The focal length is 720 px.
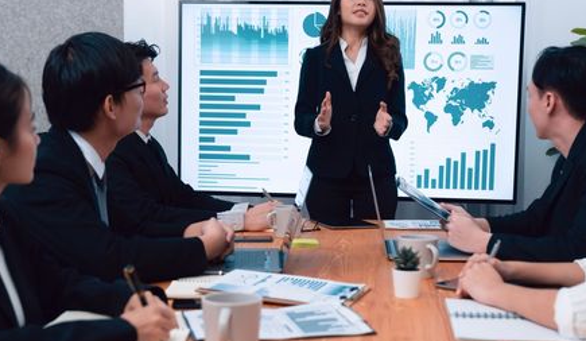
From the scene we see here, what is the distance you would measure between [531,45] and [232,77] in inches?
64.1

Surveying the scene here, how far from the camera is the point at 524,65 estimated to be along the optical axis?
3.87 meters

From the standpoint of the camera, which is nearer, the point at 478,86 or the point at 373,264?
the point at 373,264

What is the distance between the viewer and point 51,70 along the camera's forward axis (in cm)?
159

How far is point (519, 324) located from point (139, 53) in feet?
4.84

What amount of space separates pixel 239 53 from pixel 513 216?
2.01m

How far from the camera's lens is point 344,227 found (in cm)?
225

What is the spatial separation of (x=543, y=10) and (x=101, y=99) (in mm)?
2975

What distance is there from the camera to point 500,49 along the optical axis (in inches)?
144

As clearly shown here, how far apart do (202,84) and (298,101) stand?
105 centimetres

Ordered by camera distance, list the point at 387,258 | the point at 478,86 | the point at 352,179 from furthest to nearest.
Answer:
the point at 478,86 → the point at 352,179 → the point at 387,258

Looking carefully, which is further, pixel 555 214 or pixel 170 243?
pixel 555 214

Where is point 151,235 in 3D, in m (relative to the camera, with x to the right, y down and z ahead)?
(-0.39, 0.18, 1.99)

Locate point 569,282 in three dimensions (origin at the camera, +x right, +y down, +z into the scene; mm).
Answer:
(586, 237, 1515)

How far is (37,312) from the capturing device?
4.10ft

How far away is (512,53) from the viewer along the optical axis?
3.65 meters

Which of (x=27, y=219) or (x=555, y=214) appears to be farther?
(x=555, y=214)

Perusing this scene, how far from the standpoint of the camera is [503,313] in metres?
1.29

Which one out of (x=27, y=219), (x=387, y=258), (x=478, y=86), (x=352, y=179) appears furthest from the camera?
(x=478, y=86)

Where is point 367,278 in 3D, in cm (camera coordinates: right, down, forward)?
(16, 24, 157)

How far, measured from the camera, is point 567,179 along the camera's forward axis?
6.10ft

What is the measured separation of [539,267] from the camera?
1.52 metres

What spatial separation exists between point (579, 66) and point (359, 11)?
4.22 ft
